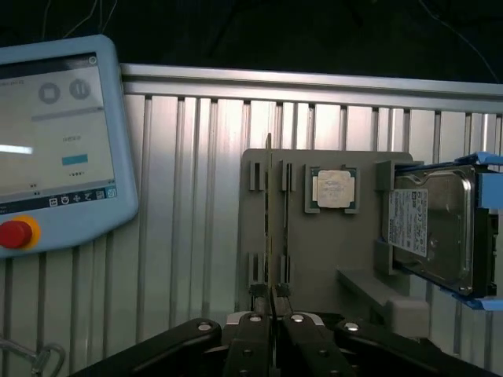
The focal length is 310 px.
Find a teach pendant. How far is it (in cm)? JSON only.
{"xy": [56, 140], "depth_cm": 34.1}
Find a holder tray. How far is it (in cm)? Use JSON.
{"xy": [299, 251], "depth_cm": 37.1}
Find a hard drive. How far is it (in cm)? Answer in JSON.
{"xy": [436, 223], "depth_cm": 26.4}
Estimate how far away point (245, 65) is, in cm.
117.4
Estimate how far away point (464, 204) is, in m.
0.234
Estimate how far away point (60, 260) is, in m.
0.371
